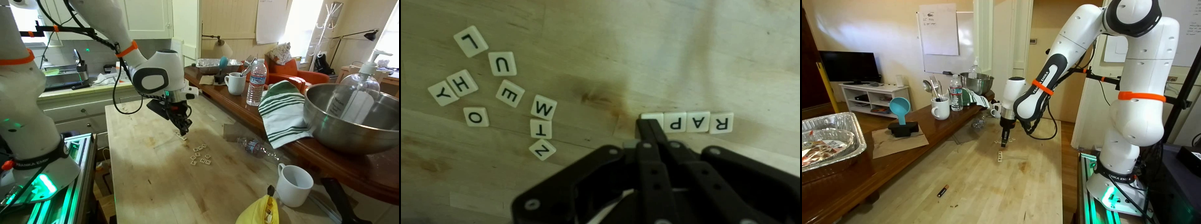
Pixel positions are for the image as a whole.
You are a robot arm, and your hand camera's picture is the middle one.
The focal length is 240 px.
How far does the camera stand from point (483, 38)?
178 millimetres

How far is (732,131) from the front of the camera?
202 millimetres

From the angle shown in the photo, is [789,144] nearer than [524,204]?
No

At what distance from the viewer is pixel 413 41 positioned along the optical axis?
0.18 metres

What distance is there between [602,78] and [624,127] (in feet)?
0.16

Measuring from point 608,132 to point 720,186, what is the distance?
0.417ft

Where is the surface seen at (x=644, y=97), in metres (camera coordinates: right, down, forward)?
(0.036, -0.012, 0.193)

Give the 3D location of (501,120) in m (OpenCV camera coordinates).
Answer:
(-0.086, 0.007, 0.210)

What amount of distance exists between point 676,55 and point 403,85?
22.1 cm

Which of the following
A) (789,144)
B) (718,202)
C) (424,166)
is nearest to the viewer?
(718,202)

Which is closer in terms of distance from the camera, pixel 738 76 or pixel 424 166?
pixel 738 76

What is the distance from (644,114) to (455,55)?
0.510ft

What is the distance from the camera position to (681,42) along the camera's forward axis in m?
0.17

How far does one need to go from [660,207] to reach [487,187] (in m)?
0.23

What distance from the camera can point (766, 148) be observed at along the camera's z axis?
0.21m

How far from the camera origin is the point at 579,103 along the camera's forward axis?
0.651ft

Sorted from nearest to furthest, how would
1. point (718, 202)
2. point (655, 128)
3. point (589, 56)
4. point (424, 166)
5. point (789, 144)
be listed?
point (718, 202)
point (655, 128)
point (589, 56)
point (789, 144)
point (424, 166)

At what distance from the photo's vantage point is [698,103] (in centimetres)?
19.2

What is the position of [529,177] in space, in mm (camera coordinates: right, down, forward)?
(-70, 65, 239)

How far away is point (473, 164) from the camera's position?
23.5 cm

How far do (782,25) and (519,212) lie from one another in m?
0.20

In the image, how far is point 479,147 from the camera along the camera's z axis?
225 mm

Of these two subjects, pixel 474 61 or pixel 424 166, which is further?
pixel 424 166
